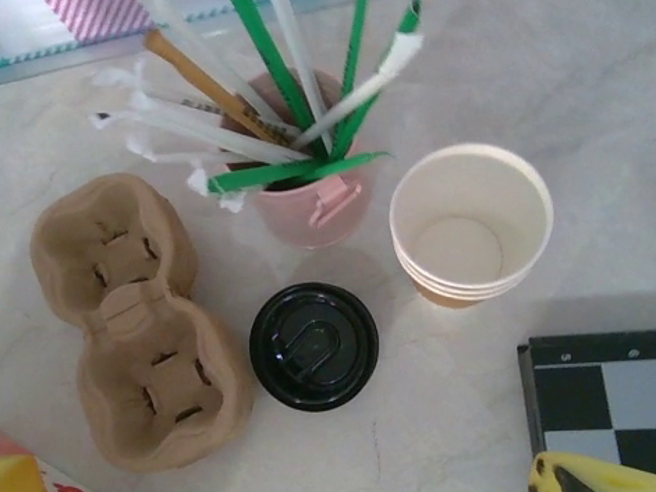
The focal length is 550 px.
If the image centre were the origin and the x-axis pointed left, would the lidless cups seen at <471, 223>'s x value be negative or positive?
negative

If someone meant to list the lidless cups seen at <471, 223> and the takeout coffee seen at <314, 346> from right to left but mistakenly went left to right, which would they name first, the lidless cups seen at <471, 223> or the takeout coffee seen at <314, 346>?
the takeout coffee

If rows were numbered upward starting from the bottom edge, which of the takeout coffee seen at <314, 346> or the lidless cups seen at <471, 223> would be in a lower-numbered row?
the takeout coffee

